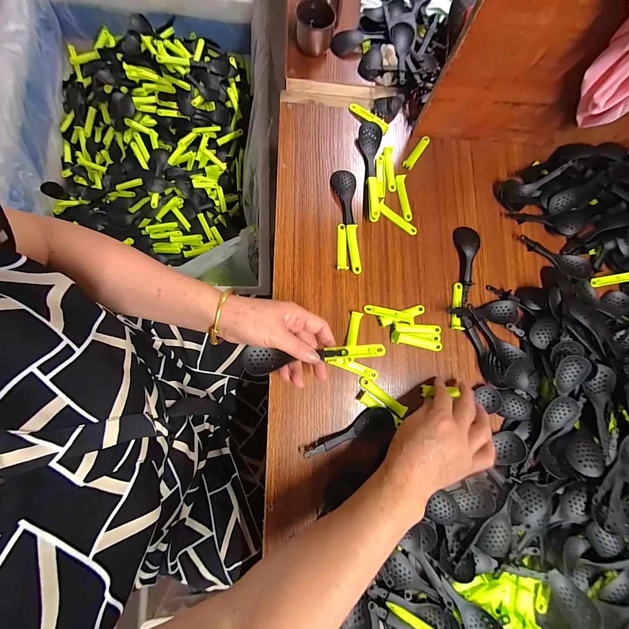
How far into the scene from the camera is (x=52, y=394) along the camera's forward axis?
0.199 m

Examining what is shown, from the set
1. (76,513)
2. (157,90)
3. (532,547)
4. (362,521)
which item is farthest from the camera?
(157,90)

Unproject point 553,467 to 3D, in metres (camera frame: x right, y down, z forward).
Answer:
(0.325, 0.209, 0.387)

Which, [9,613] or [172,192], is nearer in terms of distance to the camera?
[9,613]

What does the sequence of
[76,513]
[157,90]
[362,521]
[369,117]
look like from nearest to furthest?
[76,513], [362,521], [369,117], [157,90]

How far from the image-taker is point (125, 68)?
0.718 metres

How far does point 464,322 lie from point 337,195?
28.2cm

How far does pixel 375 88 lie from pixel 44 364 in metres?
0.607

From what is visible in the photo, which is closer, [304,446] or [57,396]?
[57,396]

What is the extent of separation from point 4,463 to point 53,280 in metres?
0.128

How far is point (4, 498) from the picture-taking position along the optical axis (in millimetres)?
161

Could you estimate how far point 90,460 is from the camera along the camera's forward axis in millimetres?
204

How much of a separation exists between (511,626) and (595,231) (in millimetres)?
593

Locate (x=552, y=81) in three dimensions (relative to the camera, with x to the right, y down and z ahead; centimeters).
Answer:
(34.8, -34.0, 41.5)

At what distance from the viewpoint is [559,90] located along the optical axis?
429 millimetres

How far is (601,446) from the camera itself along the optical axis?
38.5 cm

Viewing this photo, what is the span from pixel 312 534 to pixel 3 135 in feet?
3.256

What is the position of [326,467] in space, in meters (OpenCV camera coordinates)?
(0.016, 0.207, 0.385)

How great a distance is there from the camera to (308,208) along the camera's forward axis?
1.475ft

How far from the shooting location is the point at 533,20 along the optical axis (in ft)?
1.130

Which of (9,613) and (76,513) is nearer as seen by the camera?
(9,613)

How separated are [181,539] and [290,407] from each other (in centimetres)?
25.9

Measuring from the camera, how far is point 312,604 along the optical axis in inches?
9.85
